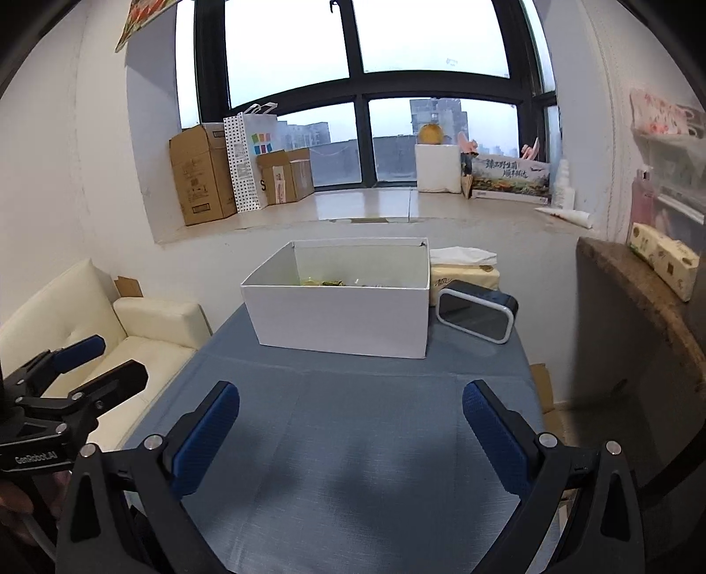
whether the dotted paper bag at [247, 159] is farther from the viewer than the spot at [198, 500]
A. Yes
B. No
A.
